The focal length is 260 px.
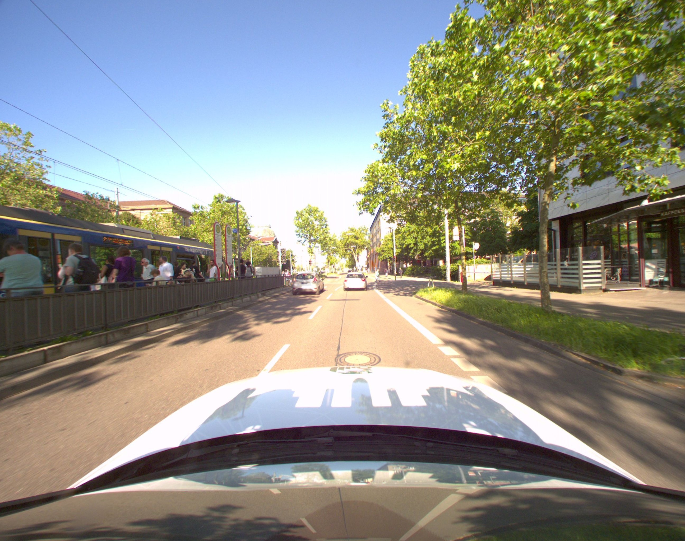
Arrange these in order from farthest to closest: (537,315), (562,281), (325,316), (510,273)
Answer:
(510,273), (562,281), (325,316), (537,315)

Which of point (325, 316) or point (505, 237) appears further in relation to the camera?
point (505, 237)

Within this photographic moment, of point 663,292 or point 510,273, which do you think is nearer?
point 663,292

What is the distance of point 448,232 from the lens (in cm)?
2572

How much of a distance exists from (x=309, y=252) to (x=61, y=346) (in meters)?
36.0

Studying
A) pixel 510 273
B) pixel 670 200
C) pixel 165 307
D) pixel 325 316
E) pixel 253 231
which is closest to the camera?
pixel 165 307

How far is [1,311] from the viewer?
3636 mm

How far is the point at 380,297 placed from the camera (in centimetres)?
1435

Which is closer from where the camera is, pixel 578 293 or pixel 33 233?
pixel 33 233

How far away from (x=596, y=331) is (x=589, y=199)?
14441 millimetres

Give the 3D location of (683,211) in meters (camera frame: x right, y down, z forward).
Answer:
(12.27, -2.09, 9.37)

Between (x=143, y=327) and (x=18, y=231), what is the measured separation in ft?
15.1

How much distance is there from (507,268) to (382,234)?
60394mm

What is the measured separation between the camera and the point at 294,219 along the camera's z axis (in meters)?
39.6

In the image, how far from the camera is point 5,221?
6498mm

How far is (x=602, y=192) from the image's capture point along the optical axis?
13.6m

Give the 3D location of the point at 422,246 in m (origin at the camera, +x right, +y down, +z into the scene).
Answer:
(11.30, -3.31, 38.53)

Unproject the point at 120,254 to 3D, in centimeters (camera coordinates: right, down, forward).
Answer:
(-540, -34, 611)

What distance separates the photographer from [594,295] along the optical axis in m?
10.6

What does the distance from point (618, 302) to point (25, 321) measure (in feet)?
48.8

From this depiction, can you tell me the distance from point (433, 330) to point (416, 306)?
4435 millimetres

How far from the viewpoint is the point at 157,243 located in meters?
11.7

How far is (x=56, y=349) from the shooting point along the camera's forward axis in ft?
13.7
